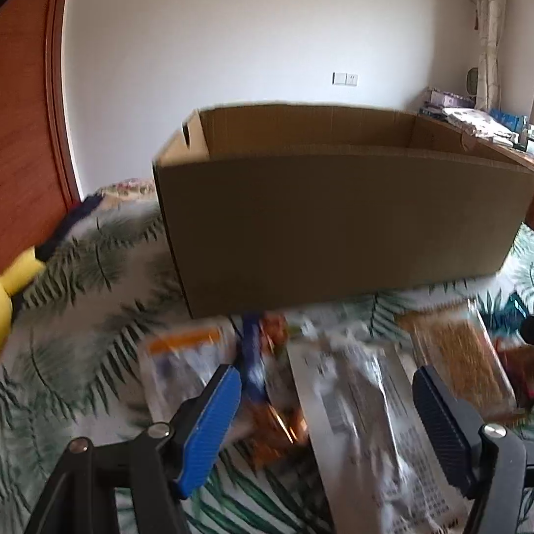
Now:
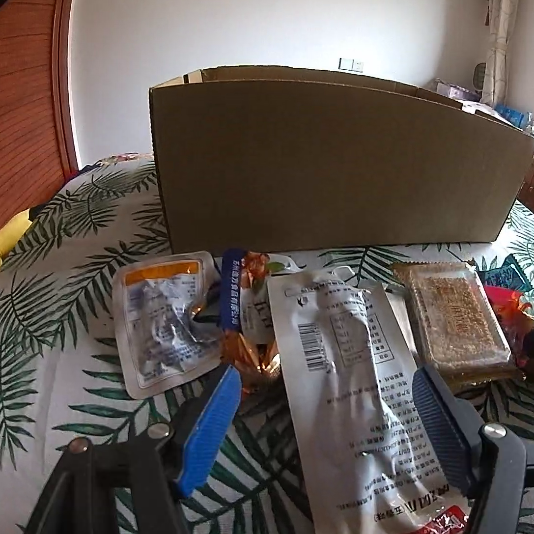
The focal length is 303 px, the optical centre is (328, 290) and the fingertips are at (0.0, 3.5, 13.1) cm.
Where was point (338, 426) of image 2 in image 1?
[362, 482]
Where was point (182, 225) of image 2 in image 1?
[198, 291]
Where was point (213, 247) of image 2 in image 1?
[230, 308]
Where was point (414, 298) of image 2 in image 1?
[421, 355]
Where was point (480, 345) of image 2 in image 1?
[487, 395]
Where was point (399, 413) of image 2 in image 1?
[413, 464]
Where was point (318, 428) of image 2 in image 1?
[344, 484]
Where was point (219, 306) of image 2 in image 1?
[244, 374]
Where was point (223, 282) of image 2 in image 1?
[245, 349]
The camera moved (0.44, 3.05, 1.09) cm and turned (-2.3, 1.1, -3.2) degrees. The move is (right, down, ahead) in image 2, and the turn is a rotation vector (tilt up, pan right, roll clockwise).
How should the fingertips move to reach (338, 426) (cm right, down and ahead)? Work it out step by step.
Match in image 1: (362, 482)
Lens distortion: too large to triangulate
Depth by eye ≈ 11.3 cm
Right of the camera ≈ 0.4 cm
Down from the camera ≈ 5.4 cm
Offset = (right, down, depth) - fingertips = (0.4, 5.4, 11.3) - (0.0, 3.5, 13.1) = (0.4, 1.9, -1.8) cm
Would the fingertips close on that exact spot? maybe
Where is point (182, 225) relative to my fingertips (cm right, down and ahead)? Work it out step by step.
Match in image 1: (198, 291)
Lens distortion: too large to triangulate
Depth by eye ≈ 17.6 cm
Right of the camera ≈ -9.4 cm
Down from the camera ≈ -4.2 cm
Offset = (right, down, depth) - fingertips = (-9.4, -4.2, 17.6) - (0.0, 3.5, 13.1) = (-9.4, -7.7, 4.5) cm
Would the fingertips close on that exact spot? no
